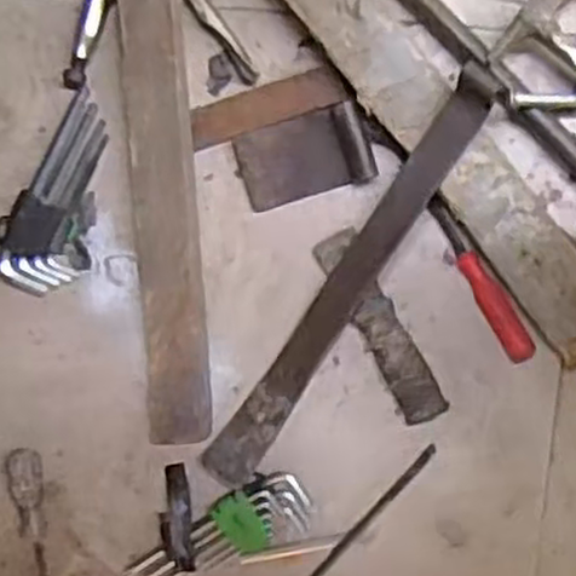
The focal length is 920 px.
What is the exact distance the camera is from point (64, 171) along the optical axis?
31.04 inches

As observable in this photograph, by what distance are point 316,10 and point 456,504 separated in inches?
15.84

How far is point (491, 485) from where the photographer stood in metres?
0.73

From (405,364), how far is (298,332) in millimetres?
92

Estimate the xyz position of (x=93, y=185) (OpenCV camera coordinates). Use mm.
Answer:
(-159, -84, 788)

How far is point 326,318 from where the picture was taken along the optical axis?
737 mm

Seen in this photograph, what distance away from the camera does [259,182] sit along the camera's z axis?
2.458 ft

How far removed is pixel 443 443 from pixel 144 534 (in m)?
0.27

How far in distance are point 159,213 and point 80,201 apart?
0.269 ft

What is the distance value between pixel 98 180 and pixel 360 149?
0.23m

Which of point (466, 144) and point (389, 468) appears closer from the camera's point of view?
point (466, 144)

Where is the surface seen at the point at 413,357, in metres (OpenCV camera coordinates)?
(0.099, 0.055, 0.720)

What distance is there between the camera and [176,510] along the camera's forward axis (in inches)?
30.42

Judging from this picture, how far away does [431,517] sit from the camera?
2.438 feet

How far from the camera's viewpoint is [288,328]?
2.493 ft

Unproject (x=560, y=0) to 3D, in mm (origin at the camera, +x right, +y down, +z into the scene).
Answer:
(202, -213, 671)

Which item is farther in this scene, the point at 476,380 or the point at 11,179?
the point at 11,179

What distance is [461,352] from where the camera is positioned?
72.7 centimetres

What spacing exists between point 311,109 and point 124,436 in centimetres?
31.7

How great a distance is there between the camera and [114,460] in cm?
80.5
